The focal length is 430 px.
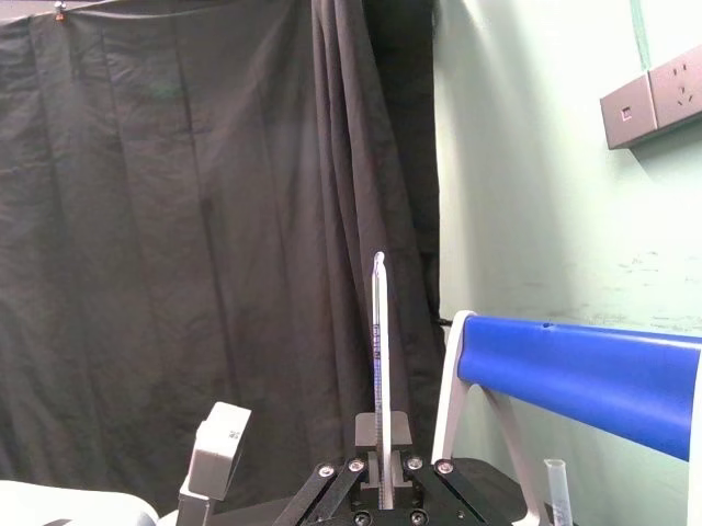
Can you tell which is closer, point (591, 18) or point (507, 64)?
point (591, 18)

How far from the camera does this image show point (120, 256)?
1.149 metres

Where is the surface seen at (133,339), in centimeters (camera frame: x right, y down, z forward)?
(-59.2, 18.5, 114.5)

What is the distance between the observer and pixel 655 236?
0.670m

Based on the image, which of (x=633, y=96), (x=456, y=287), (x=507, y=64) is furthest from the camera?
(x=456, y=287)

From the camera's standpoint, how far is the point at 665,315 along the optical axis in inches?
26.37

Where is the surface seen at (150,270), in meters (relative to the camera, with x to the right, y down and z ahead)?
(-0.546, 0.000, 1.149)

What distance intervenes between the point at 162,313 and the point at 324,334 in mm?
440

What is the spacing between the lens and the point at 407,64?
1.175 meters

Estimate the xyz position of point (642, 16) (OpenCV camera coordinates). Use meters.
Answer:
(0.431, -0.381, 0.644)

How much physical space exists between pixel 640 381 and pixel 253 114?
1108 millimetres

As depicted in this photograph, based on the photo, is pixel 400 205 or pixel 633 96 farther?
pixel 400 205

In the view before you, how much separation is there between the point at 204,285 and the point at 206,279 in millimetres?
16

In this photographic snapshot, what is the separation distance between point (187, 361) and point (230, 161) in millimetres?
546

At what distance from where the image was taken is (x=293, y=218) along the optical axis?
114.8cm

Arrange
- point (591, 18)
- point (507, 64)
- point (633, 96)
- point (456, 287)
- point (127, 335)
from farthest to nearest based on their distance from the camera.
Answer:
point (456, 287)
point (127, 335)
point (507, 64)
point (591, 18)
point (633, 96)

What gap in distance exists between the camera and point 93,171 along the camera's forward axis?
115.2 centimetres

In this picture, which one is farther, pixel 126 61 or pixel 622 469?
pixel 126 61

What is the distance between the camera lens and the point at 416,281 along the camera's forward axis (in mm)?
910

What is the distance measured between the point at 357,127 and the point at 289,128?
0.318 meters

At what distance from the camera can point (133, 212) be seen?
3.777 ft

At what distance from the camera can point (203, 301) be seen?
3.764ft

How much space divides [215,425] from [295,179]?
37.93 inches
